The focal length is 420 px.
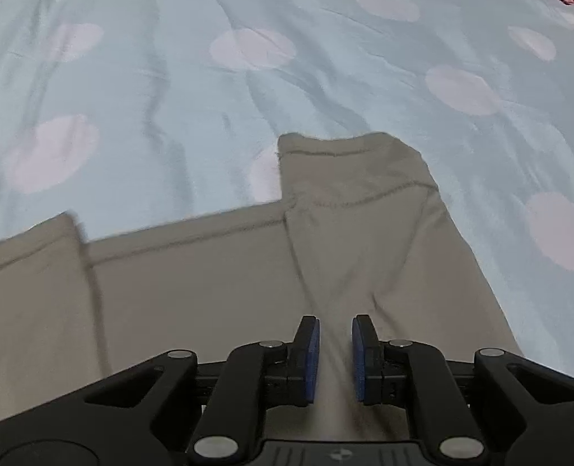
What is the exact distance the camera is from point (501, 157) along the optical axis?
0.272 meters

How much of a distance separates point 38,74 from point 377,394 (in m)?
0.351

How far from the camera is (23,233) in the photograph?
21.1cm

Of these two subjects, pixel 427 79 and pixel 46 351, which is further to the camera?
pixel 427 79

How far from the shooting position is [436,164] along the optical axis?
0.262 meters

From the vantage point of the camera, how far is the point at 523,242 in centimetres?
23.2

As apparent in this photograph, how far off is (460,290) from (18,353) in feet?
0.742

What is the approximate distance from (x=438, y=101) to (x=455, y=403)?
28.1 centimetres

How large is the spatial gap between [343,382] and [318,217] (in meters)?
0.090

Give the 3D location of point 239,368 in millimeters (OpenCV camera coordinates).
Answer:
(-11, 30, 89)

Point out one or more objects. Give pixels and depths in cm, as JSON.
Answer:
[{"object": "taupe garment", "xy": [204, 277], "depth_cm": 20.0}]

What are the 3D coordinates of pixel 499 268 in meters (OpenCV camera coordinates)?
(0.123, 0.021, 0.221)

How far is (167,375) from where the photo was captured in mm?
85

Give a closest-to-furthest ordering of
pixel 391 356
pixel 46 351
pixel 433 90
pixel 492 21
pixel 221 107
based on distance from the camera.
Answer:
pixel 391 356, pixel 46 351, pixel 221 107, pixel 433 90, pixel 492 21

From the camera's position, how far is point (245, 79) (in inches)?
11.59

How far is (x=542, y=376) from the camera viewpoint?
73 mm

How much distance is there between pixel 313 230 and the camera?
0.220 m

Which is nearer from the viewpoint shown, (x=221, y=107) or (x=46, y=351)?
(x=46, y=351)
